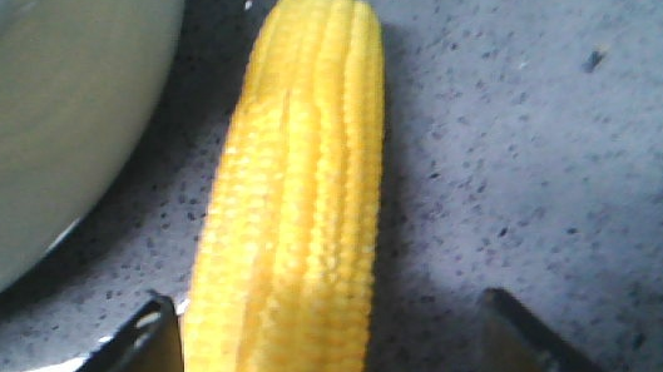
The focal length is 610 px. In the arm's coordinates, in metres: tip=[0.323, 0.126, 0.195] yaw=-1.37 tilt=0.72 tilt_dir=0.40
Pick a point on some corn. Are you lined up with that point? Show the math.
Corn: pixel (275, 330)
Spot straight below the gripper: (357, 348)
Gap right in the image ~ -0.018 m
Gap up in the image ~ 0.005 m
Image right, in the arm's axes = (cos(yaw), sin(yaw)) = (cos(-1.37), sin(-1.37)) = (0.199, -0.980)
Image up, in the arm's axes = (-sin(yaw), cos(yaw)) = (0.980, 0.199)
Move = gap right * image right + gap up * image up = -0.018 * (0.199, -0.980) + 0.005 * (0.980, 0.199) = (0.001, 0.019) m
New position = tip + move = (0.323, 0.126) + (0.001, 0.019) = (0.324, 0.145) m
Length of the move = sqrt(0.001**2 + 0.019**2) = 0.019 m
Lined up (within 0.02 m)? 0.019 < 0.02, so yes
